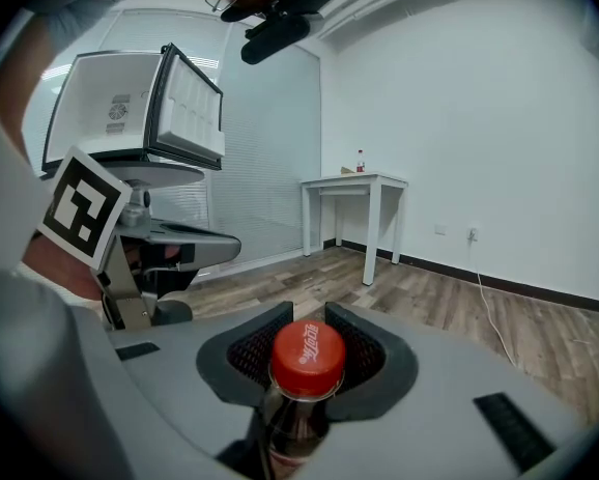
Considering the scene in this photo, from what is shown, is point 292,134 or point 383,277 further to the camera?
point 292,134

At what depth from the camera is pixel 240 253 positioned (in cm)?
129.2

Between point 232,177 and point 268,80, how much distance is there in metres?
0.990

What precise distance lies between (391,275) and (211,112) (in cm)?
158.2

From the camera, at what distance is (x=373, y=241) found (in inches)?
36.19

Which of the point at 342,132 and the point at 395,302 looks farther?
the point at 342,132

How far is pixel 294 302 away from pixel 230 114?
1.425m

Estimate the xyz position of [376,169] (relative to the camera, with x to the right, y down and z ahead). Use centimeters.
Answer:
(74.8, -67.7, 130.5)

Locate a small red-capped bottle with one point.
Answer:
(362, 161)

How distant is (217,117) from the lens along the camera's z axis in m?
0.595

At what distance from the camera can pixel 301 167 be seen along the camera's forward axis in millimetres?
1426

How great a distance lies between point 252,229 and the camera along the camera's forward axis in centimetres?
130.1

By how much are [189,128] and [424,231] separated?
66.14 inches

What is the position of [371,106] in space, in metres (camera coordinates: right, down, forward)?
(0.711, -1.333, 1.129)

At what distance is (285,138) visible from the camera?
125.4 centimetres

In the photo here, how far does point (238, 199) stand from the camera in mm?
1177

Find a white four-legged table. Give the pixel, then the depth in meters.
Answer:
[354, 184], 0.953 meters

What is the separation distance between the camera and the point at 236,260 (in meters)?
1.281

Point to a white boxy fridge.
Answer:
(132, 111)

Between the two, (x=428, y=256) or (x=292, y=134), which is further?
(x=292, y=134)
